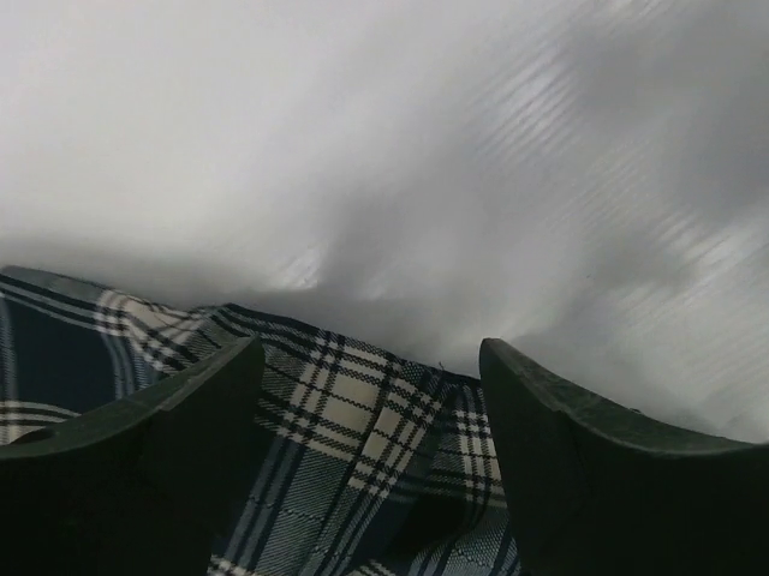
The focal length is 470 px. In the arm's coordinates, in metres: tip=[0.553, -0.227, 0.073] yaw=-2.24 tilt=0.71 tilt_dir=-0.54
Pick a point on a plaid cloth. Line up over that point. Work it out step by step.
Plaid cloth: at (377, 483)
Spot straight below the gripper: (385, 314)
Error right in the picture ≈ 0.002 m
Error up in the picture ≈ -0.048 m
Picture right, in the arm's axes = (cos(yaw), sin(yaw)) = (cos(-2.24), sin(-2.24)) = (-0.620, -0.784)
Picture up, in the arm's axes = (-sin(yaw), cos(yaw)) = (0.784, -0.620)
Move = error right × picture right + error up × picture up = 0.002 × (-0.620, -0.784) + (-0.048) × (0.784, -0.620) = (-0.039, 0.028) m
Goal = tip + move = (0.553, -0.227) + (-0.039, 0.028) = (0.514, -0.199) m
Length of the move = √((-0.039)² + 0.028²) = 0.048 m
Lined up before the move (within 0.02 m)? 0.048 ≥ 0.02, so no
